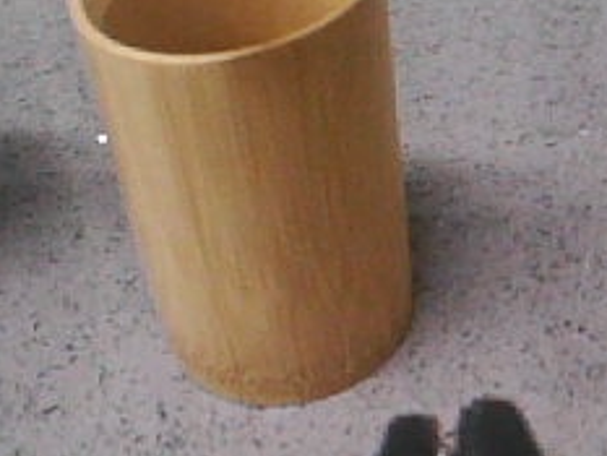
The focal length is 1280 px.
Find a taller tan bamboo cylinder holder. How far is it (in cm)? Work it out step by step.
Location: (248, 147)
Endpoints: (121, 185), (397, 116)
Size in pixels = √((397 − 121)² + (185 − 116)²) = 284 px
Actual size ≈ 7.6 cm
Distance from the camera = focal length × actual size ÷ size in pixels = 1280 × 7.6 ÷ 284 = 34.3 cm
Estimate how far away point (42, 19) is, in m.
0.556
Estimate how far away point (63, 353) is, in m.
0.403
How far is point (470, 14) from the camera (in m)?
0.544
